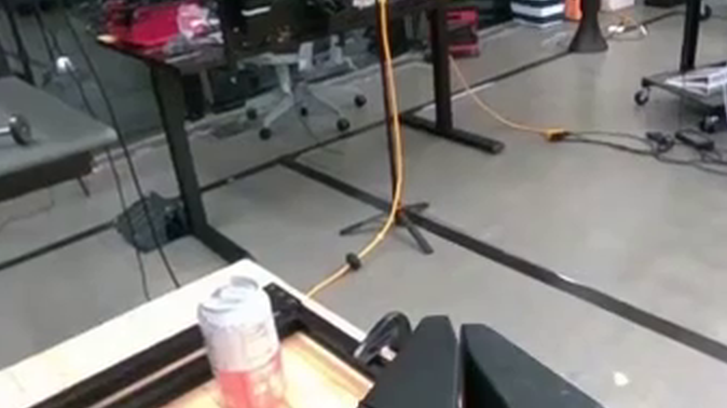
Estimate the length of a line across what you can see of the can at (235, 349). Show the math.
Physical span ~ 6.4 cm
Endpoints: (208, 357), (276, 338)
Apparent span = sqrt((276 - 208)**2 + (357 - 338)**2) = 71 px
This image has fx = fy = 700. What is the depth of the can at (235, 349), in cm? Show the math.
Depth = focal length * physical span / apparent span = 700 * 6.4 / 71 = 63.1 cm
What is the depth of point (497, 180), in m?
3.135
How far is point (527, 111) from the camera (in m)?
3.883
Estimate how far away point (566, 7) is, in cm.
522.1
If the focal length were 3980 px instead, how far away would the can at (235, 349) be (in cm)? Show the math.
Depth = focal length * physical span / apparent span = 3980 * 6.4 / 71 = 358.8 cm
